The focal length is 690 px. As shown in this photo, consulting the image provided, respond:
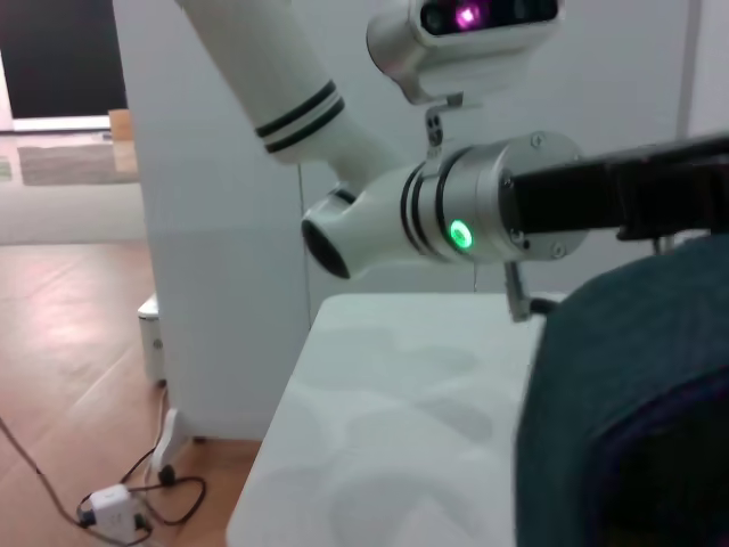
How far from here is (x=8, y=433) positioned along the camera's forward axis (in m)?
1.703

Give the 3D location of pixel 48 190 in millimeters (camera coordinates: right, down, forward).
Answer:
(-1695, -449, 3642)

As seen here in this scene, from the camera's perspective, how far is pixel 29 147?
416.3 cm

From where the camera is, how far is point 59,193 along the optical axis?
11.886 feet

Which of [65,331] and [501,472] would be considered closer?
[501,472]

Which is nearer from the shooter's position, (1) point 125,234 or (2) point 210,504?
(2) point 210,504

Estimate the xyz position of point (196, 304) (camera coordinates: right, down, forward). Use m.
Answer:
(-0.413, 0.066, 1.622)

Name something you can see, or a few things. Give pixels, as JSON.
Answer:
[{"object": "bag", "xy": [638, 399]}]

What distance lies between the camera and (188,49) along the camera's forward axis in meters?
1.421

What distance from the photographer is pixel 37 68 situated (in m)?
4.002

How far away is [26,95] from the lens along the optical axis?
406.7 centimetres

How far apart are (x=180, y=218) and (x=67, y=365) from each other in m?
0.787

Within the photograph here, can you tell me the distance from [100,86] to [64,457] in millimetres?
2922

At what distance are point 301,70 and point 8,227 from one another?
3.120 m

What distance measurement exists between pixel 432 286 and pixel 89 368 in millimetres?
1113

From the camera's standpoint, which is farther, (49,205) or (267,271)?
(49,205)

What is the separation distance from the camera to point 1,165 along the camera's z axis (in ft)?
12.590

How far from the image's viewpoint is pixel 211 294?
5.269 feet
